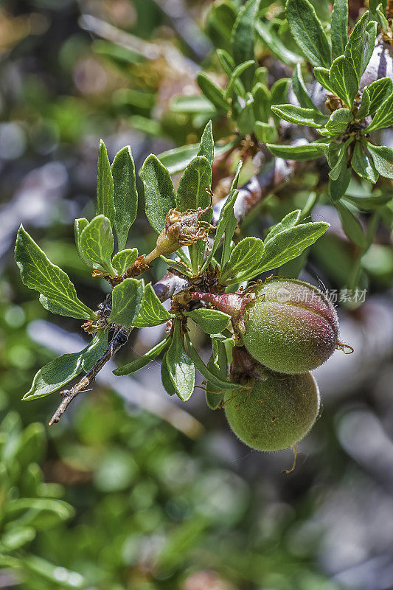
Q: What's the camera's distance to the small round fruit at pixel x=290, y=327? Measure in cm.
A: It's 10 cm away.
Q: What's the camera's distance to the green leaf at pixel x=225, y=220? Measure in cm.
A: It's 10 cm away.
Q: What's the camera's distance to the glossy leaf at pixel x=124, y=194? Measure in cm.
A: It's 10 cm away.
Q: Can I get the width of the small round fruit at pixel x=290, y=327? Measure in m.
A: Somewhere near 0.01 m.
